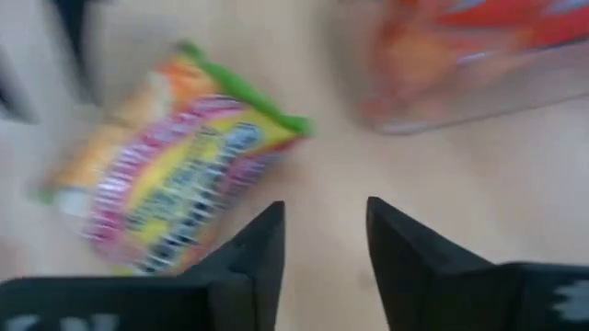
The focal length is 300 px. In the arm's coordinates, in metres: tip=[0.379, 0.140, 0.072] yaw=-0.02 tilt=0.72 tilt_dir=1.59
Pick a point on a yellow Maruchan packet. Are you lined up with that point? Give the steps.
Yellow Maruchan packet: at (158, 217)
Where the gripper would land if lowered vertically: (316, 238)
Gap right in the image: about -0.083 m
Gap up in the image: about 0.007 m
Image right, in the arm's axes = (cos(yaw), sin(yaw)) = (cos(-0.02), sin(-0.02)) = (1.000, -0.020)
Image up, in the arm's axes = (-sin(yaw), cos(yaw)) = (0.020, 1.000)
Move = gap right * image right + gap up * image up = -0.083 * (1.000, -0.020) + 0.007 * (0.020, 1.000) = (-0.083, 0.009) m
New position = tip + move = (0.379, 0.140) + (-0.083, 0.009) = (0.296, 0.149) m
Distance to move = sqrt((-0.083)^2 + 0.009^2) = 0.083 m
Lined up (within 0.02 m)? 0.083 >= 0.02, so no
